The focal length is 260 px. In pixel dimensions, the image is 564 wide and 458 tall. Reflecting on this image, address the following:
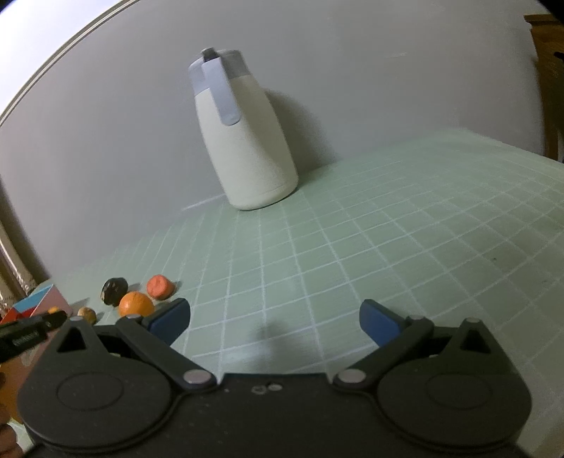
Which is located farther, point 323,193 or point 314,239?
point 323,193

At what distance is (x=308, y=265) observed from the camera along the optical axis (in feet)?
0.821

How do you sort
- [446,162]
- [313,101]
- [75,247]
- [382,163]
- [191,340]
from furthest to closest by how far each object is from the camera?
[75,247]
[313,101]
[382,163]
[446,162]
[191,340]

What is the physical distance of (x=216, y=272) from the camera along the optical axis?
0.297 meters

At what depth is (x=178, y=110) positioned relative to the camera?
0.462 meters

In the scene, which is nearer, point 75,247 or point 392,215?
point 392,215

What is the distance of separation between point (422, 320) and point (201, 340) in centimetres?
17.9

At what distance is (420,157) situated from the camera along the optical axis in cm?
39.2

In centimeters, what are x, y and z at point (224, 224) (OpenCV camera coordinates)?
(-8.2, -2.5, 41.8)

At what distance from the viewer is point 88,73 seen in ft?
1.299

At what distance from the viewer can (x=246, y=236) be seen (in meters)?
0.351

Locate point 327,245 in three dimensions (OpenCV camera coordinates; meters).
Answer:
(0.053, 0.005, 0.269)

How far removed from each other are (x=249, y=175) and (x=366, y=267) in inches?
9.72

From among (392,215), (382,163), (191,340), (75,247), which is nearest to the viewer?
(191,340)

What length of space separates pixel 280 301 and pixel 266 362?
6.2cm

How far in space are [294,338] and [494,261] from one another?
17.0 centimetres

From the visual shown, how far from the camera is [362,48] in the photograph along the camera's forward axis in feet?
1.345

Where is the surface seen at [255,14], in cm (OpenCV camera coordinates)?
(-4.0, -44.5, 37.7)

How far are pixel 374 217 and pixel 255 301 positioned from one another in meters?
0.161

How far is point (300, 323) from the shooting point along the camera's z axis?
0.188m

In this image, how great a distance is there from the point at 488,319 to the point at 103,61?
74.0 cm

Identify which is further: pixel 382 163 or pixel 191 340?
pixel 382 163

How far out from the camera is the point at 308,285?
0.223 m
